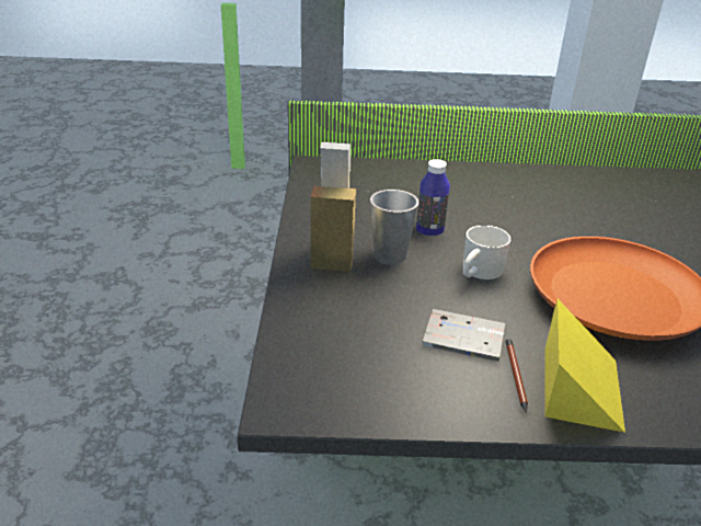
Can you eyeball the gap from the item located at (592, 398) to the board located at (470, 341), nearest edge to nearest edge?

0.06 m.

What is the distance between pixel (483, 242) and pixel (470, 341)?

0.25 m.

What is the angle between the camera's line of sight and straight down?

57 deg.

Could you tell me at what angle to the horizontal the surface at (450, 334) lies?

0 deg.

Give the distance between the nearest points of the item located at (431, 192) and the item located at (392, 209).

0.07 m.

